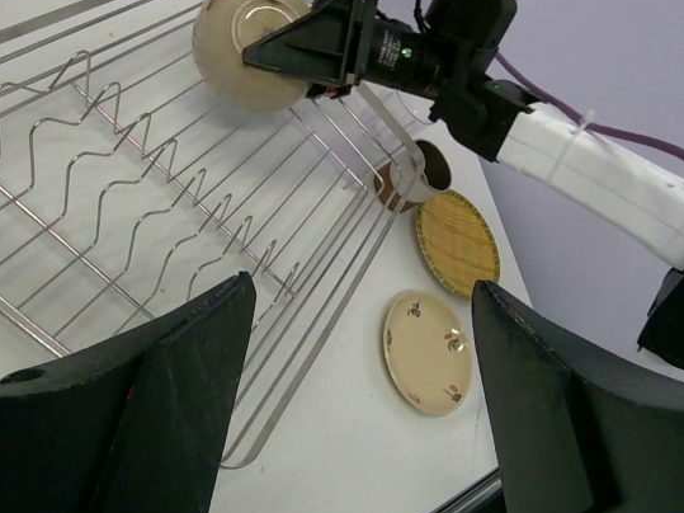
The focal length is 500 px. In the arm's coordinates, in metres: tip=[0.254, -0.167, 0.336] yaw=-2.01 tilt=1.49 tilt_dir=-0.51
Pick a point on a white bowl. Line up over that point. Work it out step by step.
White bowl: pixel (246, 9)
Spot straight below the gripper: (74, 435)
Offset right in the picture ≈ -0.013 m (as if seen from straight overhead; perspective puts the point's pixel right of the landing spot)
Offset up in the picture ≈ 0.296 m
Picture right, in the arm's axes = (cos(yaw), sin(yaw)) = (cos(-2.01), sin(-2.01)) = (-0.425, -0.905)
Picture up, in the arm's axes = (-sin(yaw), cos(yaw)) = (0.905, -0.425)
Move = offset right * picture right + offset up * picture up = -0.013 * (-0.425, -0.905) + 0.296 * (0.905, -0.425) = (0.273, -0.114) m
New position = tip + move = (0.254, -0.167) + (0.273, -0.114) = (0.527, -0.281) m
Distance to move = sqrt(0.273^2 + (-0.114)^2) = 0.296 m
Lined up before the move (within 0.02 m)? 0.296 >= 0.02, so no
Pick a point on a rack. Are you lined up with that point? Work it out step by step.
Rack: pixel (131, 191)
Spot straight below the gripper: (74, 435)
Offset right in the picture ≈ -0.022 m (as if seen from straight overhead; perspective puts the point's pixel right of the landing spot)
Offset up in the picture ≈ 0.204 m
Picture right, in the arm's axes = (cos(yaw), sin(yaw)) = (cos(-2.01), sin(-2.01)) = (-0.425, -0.905)
Picture up, in the arm's axes = (-sin(yaw), cos(yaw)) = (0.905, -0.425)
Move = offset right * picture right + offset up * picture up = -0.022 * (-0.425, -0.905) + 0.204 * (0.905, -0.425) = (0.194, -0.067) m
New position = tip + move = (0.254, -0.167) + (0.194, -0.067) = (0.448, -0.234) m
Distance to move = sqrt(0.194^2 + (-0.067)^2) = 0.205 m
Lined up (within 0.02 m)? 0.205 >= 0.02, so no
